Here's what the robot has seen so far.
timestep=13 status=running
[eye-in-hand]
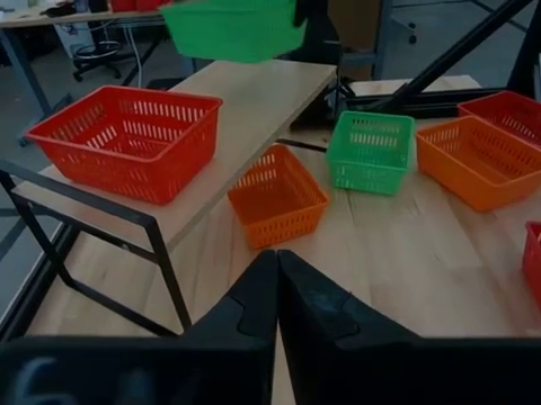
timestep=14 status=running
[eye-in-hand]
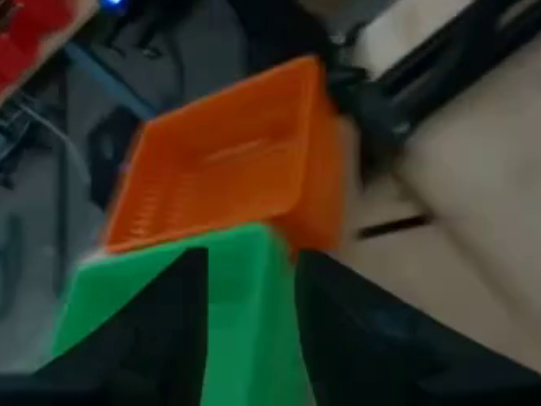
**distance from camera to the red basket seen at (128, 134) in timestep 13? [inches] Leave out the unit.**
16.1

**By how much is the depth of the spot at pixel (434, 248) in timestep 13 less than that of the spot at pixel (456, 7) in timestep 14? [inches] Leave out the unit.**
4.6

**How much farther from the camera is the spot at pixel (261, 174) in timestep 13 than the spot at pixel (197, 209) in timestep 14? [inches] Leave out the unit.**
7.1

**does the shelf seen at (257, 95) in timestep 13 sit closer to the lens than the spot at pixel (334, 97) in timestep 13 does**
Yep.

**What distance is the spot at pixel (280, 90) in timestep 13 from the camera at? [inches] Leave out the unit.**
19.1

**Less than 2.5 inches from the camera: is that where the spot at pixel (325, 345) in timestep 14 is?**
Nope.

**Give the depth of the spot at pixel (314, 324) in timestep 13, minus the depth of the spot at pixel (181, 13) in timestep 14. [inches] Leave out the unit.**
-120.3

